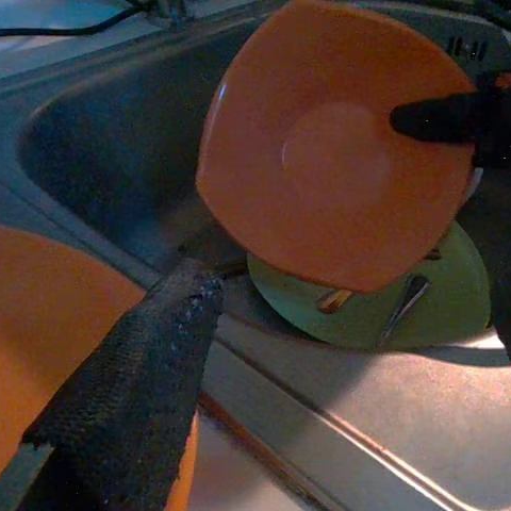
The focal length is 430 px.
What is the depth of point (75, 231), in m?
0.22
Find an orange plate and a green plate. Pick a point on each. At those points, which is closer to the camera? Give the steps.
Orange plate: at (338, 199), depth ≈ 30.6 cm
Green plate: at (454, 311), depth ≈ 37.7 cm
Comparison: 30.6 < 37.7
Closer: orange plate
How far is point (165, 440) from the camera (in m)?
0.07
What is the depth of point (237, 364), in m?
0.17
